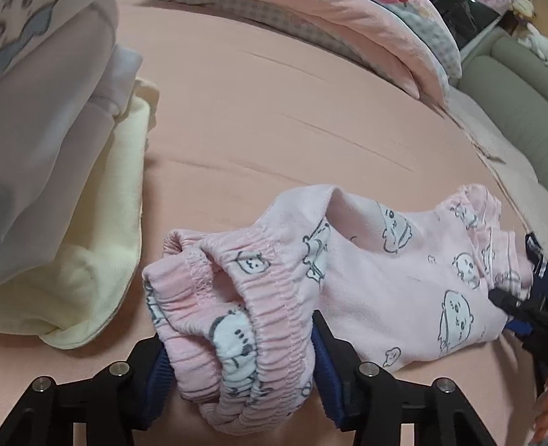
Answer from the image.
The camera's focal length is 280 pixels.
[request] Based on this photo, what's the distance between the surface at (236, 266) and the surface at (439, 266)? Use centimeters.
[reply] 19.1
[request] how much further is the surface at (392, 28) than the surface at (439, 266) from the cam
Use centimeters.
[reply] 33.5
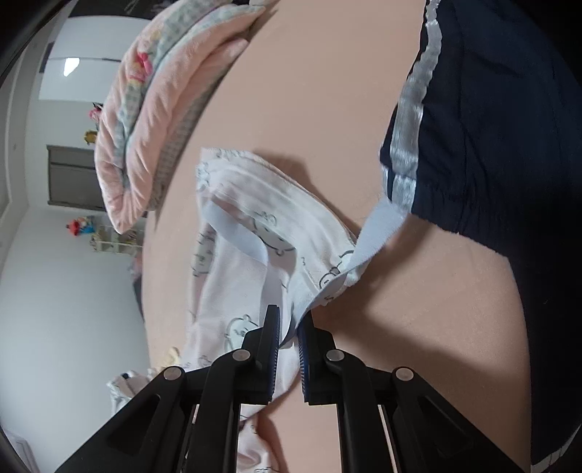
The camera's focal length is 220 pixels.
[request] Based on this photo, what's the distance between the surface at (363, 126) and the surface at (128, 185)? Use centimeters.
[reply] 87.7
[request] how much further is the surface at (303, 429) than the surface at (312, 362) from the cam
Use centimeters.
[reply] 5.7
